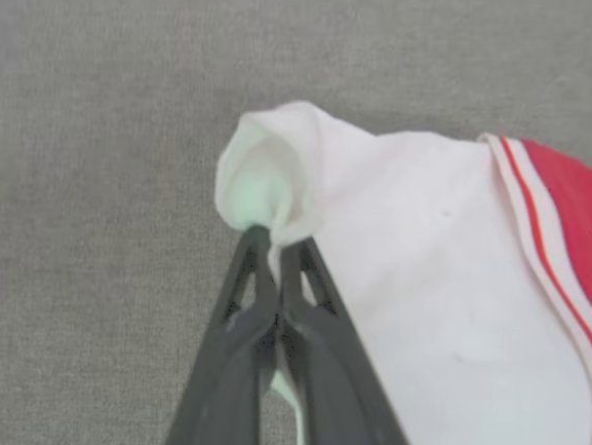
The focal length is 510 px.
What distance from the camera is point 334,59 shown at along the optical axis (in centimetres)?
25.6

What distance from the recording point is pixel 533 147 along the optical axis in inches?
9.78

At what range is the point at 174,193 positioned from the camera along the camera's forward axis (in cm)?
23.6

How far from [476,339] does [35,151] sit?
8.57 inches

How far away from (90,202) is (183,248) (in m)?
0.049

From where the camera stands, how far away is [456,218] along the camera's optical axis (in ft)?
0.755

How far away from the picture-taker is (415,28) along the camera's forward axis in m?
0.264

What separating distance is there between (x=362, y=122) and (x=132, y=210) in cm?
11.8

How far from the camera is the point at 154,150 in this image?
239 mm

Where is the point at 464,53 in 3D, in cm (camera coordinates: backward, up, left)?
(-26.3, 9.0, -8.9)

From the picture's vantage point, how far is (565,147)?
0.841ft

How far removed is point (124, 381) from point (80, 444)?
0.099ft

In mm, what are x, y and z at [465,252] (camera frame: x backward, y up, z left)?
(-226, -13, -74)

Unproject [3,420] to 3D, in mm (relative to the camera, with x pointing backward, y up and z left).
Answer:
(-217, -84, 124)

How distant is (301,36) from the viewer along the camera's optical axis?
25.8 centimetres

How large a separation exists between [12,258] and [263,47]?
0.516 ft

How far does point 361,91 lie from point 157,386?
0.168 meters

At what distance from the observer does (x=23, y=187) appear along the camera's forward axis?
0.232m
